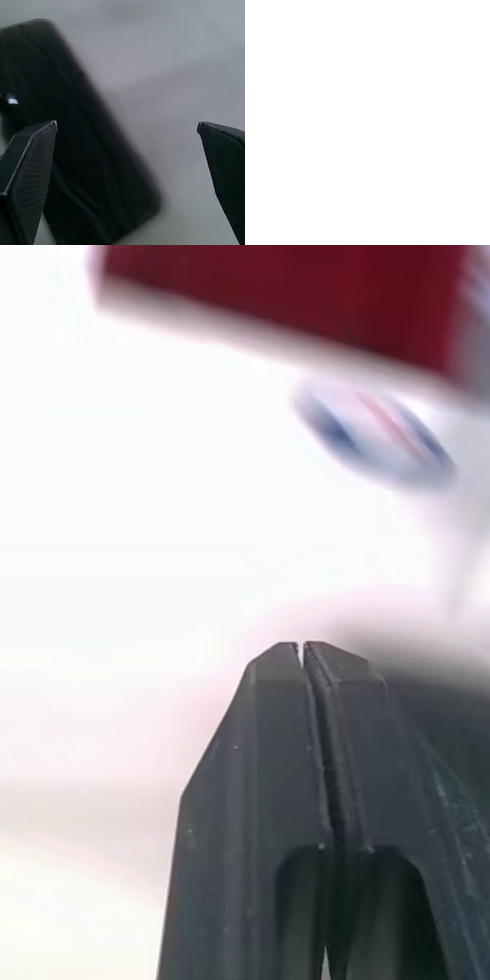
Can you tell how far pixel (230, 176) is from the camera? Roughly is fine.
8 cm

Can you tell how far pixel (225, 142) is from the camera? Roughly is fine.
8 cm

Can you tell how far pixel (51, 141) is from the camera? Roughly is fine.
9 cm

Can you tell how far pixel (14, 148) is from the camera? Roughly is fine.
7 cm

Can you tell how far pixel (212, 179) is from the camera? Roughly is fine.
9 cm

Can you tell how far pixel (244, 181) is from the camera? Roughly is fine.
7 cm

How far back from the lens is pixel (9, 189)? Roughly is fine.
5 cm

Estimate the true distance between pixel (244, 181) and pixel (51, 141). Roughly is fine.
7 cm

